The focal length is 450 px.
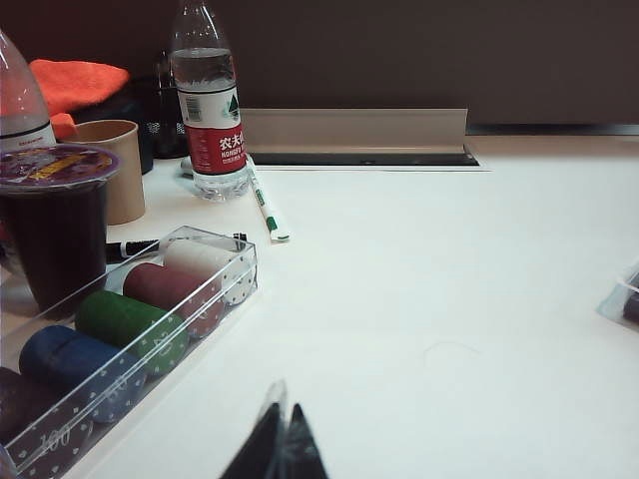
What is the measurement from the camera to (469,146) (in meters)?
0.696

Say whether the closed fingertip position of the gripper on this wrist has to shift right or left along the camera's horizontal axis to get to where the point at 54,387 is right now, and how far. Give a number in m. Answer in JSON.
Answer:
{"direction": "left", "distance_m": 0.142}

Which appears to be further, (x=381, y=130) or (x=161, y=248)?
(x=381, y=130)

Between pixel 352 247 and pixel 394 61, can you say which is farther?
pixel 394 61

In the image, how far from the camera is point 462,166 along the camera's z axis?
620 millimetres

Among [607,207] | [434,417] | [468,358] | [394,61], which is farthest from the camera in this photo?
[394,61]

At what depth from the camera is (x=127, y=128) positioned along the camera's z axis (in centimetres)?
47.7

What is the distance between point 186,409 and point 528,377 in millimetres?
217

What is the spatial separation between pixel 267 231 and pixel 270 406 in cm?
22.3

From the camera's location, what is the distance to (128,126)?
47.6 cm

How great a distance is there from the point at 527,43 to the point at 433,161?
216mm

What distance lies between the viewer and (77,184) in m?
0.290

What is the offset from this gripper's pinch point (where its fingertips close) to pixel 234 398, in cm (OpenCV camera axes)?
(-4.9, 6.0, 18.7)

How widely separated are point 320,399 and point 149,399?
10.6 centimetres

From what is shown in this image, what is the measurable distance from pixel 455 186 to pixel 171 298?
15.00 inches

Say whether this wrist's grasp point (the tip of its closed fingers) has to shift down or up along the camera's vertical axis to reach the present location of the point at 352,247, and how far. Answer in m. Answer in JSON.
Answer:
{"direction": "up", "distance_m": 0.031}

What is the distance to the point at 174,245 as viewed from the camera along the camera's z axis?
14.28 inches

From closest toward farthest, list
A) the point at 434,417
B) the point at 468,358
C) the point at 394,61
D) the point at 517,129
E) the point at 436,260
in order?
the point at 434,417
the point at 468,358
the point at 436,260
the point at 394,61
the point at 517,129

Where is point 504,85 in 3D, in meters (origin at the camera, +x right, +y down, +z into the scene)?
(0.264, -0.232, 0.680)

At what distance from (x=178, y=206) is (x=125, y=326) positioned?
0.254 metres

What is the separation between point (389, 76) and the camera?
677 mm

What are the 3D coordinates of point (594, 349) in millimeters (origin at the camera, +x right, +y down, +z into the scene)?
(185, 76, 316)

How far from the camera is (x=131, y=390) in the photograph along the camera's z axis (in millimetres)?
272

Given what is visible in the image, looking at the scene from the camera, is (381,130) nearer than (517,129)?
Yes

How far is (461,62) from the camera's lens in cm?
66.4

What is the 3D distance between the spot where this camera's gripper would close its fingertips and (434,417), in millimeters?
200

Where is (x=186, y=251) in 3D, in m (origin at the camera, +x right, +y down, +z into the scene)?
(-0.111, 0.009, 0.356)
